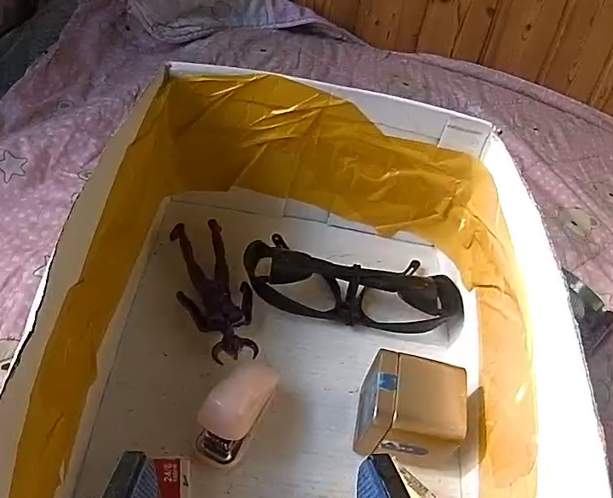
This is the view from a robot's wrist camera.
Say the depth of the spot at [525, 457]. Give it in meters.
0.222

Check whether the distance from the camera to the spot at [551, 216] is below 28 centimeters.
nope

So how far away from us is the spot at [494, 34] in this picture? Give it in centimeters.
66.8

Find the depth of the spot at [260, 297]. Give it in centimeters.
33.5

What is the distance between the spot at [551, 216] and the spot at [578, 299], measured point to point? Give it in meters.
0.131

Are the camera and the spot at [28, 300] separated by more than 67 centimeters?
nope

